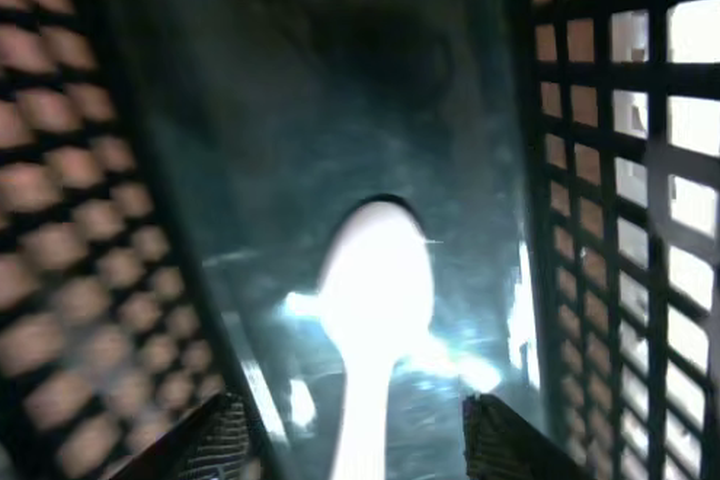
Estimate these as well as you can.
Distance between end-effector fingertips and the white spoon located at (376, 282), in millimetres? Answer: 61
